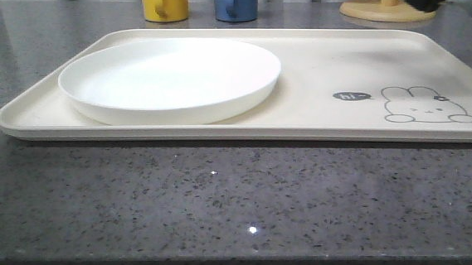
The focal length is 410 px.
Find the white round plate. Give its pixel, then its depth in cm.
(99, 80), 37.8 cm
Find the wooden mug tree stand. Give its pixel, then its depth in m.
(390, 7), 0.665 m
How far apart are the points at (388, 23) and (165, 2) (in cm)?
33.3
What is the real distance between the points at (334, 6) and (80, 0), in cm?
51.9
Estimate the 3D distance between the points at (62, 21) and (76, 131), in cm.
62.0
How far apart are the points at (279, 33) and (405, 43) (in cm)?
15.3
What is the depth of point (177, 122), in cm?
27.8
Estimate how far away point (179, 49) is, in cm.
43.4
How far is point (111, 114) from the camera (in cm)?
27.6
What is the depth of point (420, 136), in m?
0.267
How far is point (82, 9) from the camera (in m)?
0.847
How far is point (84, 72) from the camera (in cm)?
36.8
